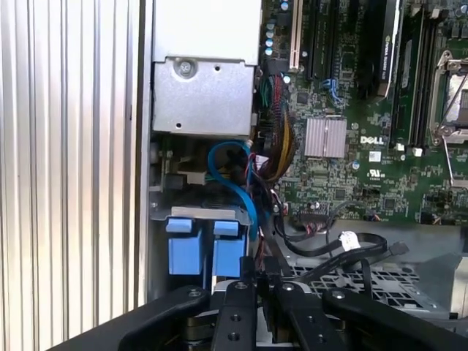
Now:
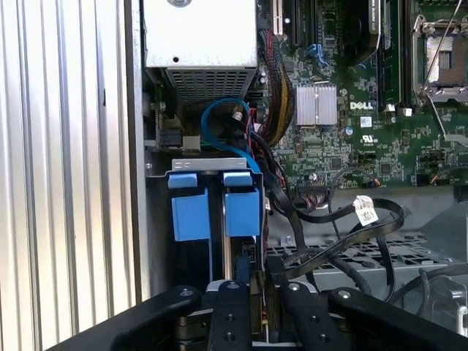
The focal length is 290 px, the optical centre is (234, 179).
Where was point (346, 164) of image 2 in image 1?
[350, 195]
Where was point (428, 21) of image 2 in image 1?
[454, 58]
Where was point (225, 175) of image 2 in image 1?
[216, 224]
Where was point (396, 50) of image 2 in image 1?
[412, 90]
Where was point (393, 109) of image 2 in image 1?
[402, 148]
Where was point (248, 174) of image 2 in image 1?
[235, 225]
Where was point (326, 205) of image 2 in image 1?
[325, 232]
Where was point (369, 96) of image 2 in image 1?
[381, 131]
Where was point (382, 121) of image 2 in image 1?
[391, 156]
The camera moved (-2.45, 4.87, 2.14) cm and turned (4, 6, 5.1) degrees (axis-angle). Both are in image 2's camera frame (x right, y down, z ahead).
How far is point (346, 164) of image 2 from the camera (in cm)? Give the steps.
Same point in image 1: (350, 195)
Lens distortion: small
Without the rotation = (350, 195) rotated by (-4, -6, -5.1) degrees = (318, 206)
Parallax in y = 206 - 164 = 42 px
Pixels from centre = 206 - 179 = 27 px
Depth = (focal length · move down - pixels from centre · move ahead) / parallax = (290 · 4.87 - 27 · 2.14) / 42 = (1412.3 - 57.78) / 42 = 1354.52 / 42 = 32.3 cm
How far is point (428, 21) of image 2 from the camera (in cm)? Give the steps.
Same point in image 1: (454, 58)
Lens distortion: small
Without the rotation = (454, 58) rotated by (-4, -6, -5.1) degrees = (395, 72)
Parallax in y = 72 - 21 = 51 px
Pixels from centre = 72 - 179 = -107 px
Depth = (focal length · move down - pixels from centre · move ahead) / parallax = (290 · 4.87 - (-107) · 2.14) / 51 = (1412.3 - (-228.98)) / 51 = 1641.28 / 51 = 32.2 cm
